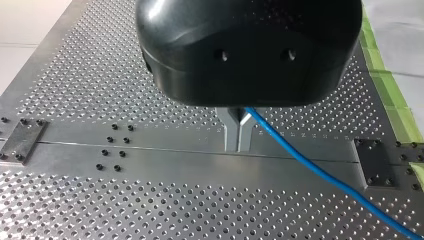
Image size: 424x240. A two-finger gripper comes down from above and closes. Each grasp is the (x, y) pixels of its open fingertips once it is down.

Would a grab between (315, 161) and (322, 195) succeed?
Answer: Yes

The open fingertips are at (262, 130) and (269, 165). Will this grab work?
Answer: No

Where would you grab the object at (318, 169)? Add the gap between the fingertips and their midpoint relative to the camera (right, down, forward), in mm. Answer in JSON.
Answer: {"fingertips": [[335, 174], [341, 202]], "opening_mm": 42, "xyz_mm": [163, 78, 404]}

